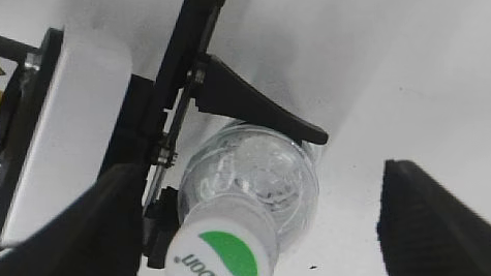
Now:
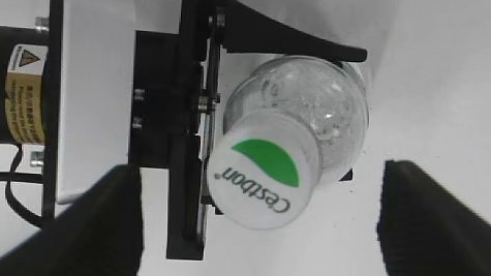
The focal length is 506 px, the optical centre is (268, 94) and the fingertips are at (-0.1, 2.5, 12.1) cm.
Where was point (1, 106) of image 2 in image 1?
out of view
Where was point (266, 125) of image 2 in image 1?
[235, 218]
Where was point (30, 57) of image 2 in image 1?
out of view
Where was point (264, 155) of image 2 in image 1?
[228, 250]
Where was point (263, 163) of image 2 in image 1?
[225, 258]
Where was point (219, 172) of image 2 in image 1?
[180, 256]
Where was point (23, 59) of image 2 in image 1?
out of view
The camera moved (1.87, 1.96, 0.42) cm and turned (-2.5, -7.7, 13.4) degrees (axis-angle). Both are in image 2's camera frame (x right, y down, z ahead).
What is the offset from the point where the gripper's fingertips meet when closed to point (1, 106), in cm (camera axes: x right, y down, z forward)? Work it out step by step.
In image 1: out of view, so can't triangulate
Estimated depth ~ 21.7 cm
Right of the camera ~ -11.3 cm
Down from the camera ~ 0.5 cm
Offset = (right, down, depth) - fingertips = (-11.3, 0.5, 21.7) - (-0.1, 2.5, 12.1) = (-11.2, -2.0, 9.6) cm
If I closed now, would that point be between the fingertips? no
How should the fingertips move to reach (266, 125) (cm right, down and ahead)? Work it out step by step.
In image 1: (235, 218)
Lens distortion: small
With the camera's turn undone = (235, 218) rotated by (2.5, 7.7, -13.4) degrees = (329, 192)
Parallax in y = 192 - 125 = 67 px
Pixels from centre = 192 - 94 = 98 px
Depth = (focal length * move down - pixels from centre * move ahead) / parallax = (506 * 1.96 - 98 * 0.42) / 67 = (991.76 - 41.16) / 67 = 950.6 / 67 = 14.2 cm
Right of the camera = (x - centre x) * depth / focal length = (266 - 268) * 14.2 / 506 = -0.1 cm
Down from the camera = (y - centre y) * depth / focal length = (125 - 94) * 14.2 / 506 = 0.9 cm
Offset = (right, down, depth) - fingertips = (-0.1, 0.9, 14.2) - (-0.1, 2.5, 12.1) = (0.0, -1.6, 2.1) cm
If I closed now, would that point be between the fingertips? no
